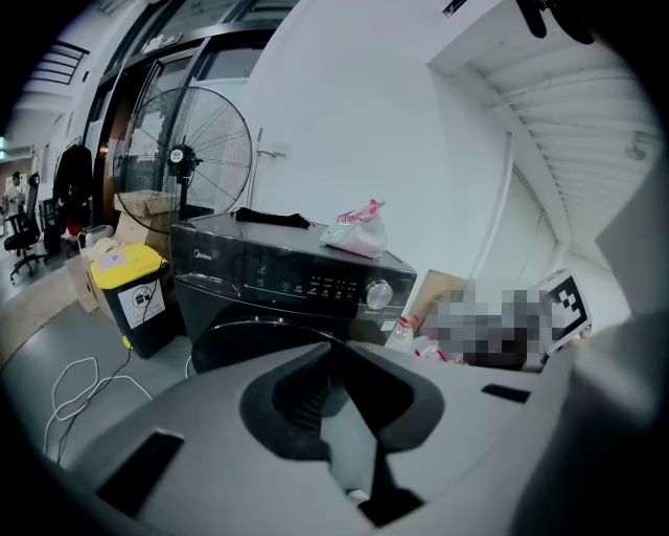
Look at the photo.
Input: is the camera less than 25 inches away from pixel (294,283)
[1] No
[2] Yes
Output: 2
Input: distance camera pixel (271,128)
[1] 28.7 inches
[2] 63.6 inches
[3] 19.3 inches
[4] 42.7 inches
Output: 1
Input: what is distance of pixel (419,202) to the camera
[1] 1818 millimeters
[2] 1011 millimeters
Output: 2
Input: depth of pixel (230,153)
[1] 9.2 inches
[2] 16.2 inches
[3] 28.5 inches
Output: 3
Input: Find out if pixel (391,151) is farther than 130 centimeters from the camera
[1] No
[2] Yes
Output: 1
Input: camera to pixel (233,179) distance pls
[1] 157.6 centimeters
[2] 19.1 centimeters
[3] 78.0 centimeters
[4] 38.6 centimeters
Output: 3
